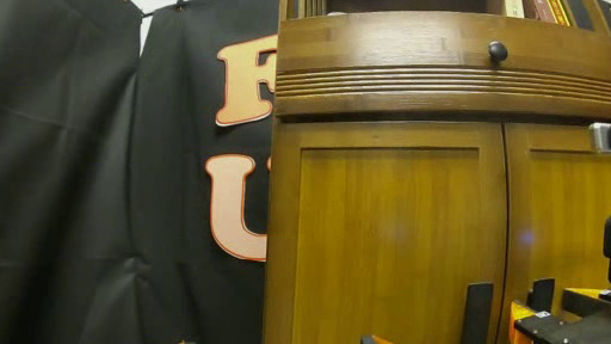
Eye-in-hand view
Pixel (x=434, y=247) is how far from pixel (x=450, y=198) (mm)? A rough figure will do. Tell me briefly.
Straight-line distance, pixel (x=450, y=198) to pixel (x=434, y=247): 61 mm.
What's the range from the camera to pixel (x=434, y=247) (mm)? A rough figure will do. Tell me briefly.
From the lens, pixel (x=434, y=247) is about 384 mm away.
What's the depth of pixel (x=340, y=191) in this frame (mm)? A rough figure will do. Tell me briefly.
Along the camera's viewing axis, pixel (x=340, y=191) is 409 mm out.
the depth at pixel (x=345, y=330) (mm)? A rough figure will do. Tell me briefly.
Pixel (x=345, y=330) has a depth from the camera of 391 mm.
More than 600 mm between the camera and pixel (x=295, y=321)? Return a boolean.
false
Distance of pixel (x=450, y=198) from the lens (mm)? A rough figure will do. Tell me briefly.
The camera is separated from pixel (x=450, y=198) by 386 mm.
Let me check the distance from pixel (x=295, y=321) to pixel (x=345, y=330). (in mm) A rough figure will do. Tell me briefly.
As the crow flies, pixel (x=295, y=321) to pixel (x=345, y=330) is 58 mm.
